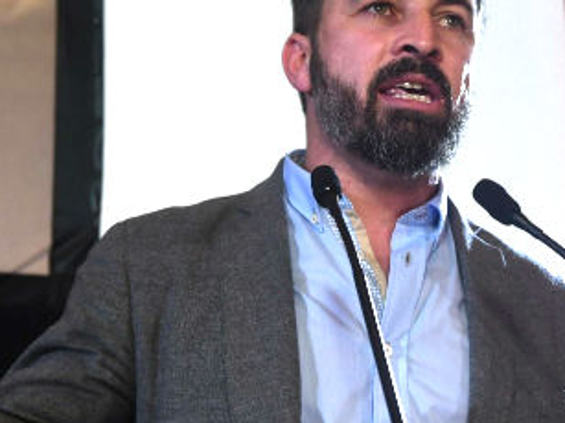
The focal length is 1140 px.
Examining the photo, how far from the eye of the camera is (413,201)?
65.8 inches

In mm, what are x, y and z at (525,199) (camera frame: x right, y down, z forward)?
(508, -23, 2394)

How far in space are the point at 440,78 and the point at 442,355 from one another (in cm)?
40

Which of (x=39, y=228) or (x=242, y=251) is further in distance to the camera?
(x=39, y=228)

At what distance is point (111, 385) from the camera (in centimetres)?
134

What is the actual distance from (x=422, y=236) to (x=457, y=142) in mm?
147

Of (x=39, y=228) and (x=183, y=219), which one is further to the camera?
(x=39, y=228)

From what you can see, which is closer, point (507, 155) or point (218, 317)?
point (218, 317)

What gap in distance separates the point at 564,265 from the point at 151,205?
0.92 meters

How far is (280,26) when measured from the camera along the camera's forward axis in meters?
2.08

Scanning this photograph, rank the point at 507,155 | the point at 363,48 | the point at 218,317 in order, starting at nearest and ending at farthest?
the point at 218,317 → the point at 363,48 → the point at 507,155

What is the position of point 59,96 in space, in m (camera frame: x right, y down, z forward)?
(-0.36, -0.18, 1.87)

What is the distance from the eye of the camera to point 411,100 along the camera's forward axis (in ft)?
5.30

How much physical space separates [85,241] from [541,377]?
0.74 metres

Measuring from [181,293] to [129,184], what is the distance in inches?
18.9

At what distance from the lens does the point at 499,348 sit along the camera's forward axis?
4.90 ft

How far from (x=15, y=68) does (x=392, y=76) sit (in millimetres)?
626

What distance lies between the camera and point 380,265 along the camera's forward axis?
5.22ft

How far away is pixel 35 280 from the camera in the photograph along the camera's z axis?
70.5 inches

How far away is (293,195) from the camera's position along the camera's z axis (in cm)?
159

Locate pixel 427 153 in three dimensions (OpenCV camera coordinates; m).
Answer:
(0.20, -0.08, 1.61)

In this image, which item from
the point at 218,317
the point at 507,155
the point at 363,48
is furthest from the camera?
the point at 507,155

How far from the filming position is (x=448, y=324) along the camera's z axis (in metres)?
1.54
